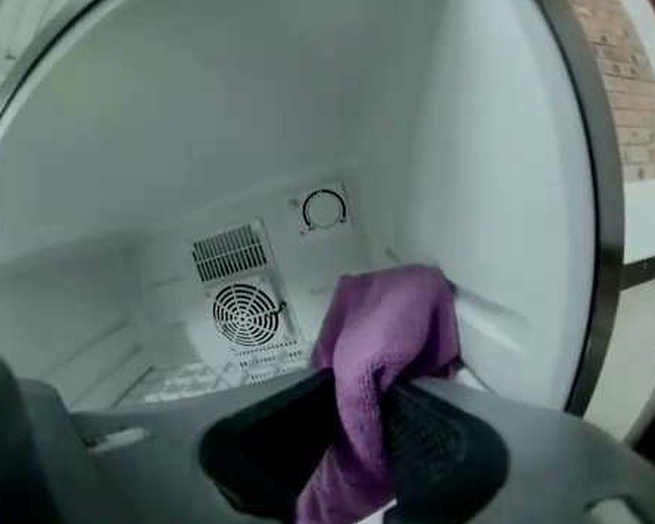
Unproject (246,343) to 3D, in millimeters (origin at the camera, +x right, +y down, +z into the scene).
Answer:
(-98, 97, 256)

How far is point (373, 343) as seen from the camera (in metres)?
0.088

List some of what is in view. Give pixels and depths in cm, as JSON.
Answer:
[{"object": "slotted vent", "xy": [228, 253], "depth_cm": 23.6}, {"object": "round fan grille", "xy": [248, 315], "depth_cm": 24.7}, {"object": "purple cloth", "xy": [380, 336], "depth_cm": 8.8}, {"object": "round dial", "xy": [324, 209], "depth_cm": 22.2}]

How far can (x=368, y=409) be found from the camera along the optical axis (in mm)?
82

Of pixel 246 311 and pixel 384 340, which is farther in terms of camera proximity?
pixel 246 311

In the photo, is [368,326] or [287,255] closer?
[368,326]

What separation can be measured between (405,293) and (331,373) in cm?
4.9

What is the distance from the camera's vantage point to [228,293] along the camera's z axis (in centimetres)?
24.3

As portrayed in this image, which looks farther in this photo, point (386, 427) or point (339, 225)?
point (339, 225)

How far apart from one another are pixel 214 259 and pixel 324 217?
13.1 cm

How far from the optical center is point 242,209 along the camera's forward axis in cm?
22.6

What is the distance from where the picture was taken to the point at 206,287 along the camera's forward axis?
9.66 inches

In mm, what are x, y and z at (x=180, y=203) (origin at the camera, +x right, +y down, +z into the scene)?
(-158, -61, 218)

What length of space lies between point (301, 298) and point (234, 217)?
4.36 inches

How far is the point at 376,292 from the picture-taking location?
10.4 cm

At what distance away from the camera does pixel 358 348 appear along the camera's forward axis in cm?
9.1

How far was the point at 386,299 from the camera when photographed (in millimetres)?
98

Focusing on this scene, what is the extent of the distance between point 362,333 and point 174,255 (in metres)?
0.248
